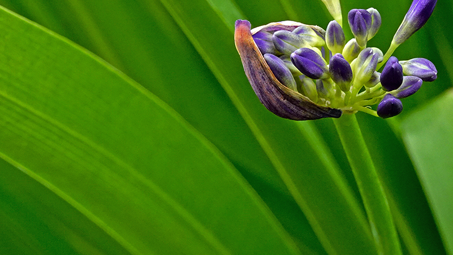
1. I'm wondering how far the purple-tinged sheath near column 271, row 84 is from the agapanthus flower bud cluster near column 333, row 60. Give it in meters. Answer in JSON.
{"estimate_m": 0.021}
